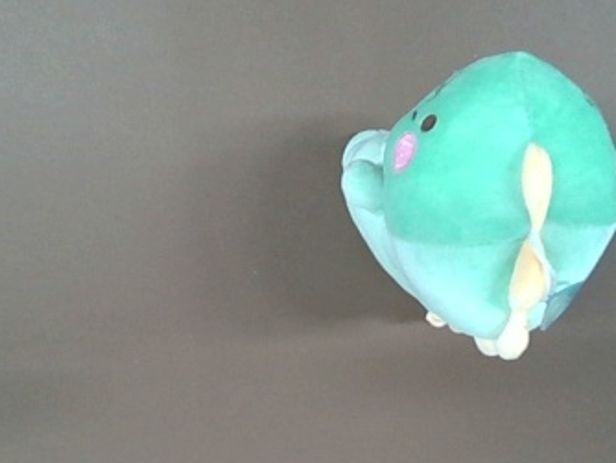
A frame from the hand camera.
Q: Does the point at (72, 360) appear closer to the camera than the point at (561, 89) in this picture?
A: No
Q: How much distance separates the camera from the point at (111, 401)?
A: Around 488 mm
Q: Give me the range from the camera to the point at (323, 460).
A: Around 499 mm
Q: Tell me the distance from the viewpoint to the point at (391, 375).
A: Around 490 mm
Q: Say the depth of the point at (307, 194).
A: Around 468 mm
